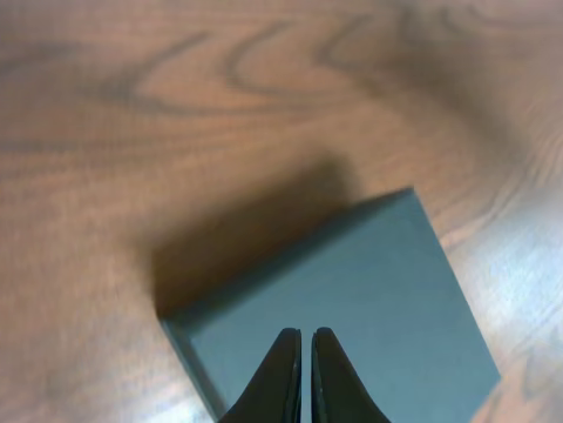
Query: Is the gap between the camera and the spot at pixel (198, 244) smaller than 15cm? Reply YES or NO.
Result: NO
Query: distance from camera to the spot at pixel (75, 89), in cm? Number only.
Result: 27.4
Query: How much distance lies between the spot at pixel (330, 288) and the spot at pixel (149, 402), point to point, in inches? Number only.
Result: 5.8
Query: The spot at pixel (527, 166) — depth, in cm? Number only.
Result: 52.7
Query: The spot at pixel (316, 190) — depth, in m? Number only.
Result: 0.355
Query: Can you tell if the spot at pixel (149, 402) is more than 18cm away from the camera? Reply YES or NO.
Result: YES
